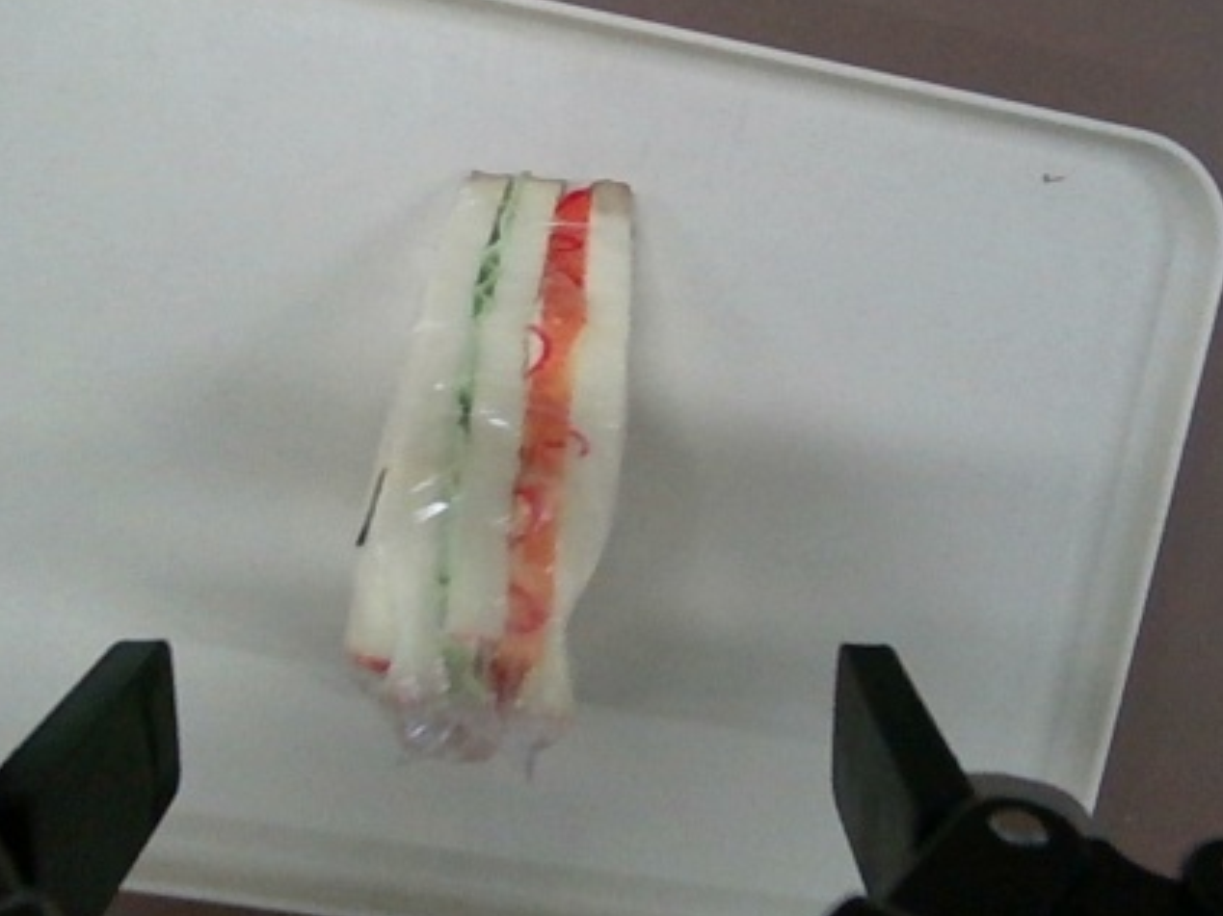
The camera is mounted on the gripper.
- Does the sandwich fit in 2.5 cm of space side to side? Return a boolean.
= false
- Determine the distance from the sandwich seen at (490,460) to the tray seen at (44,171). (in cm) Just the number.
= 15.2
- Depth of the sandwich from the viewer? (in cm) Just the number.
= 25.1
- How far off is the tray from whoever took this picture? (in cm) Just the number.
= 30.0
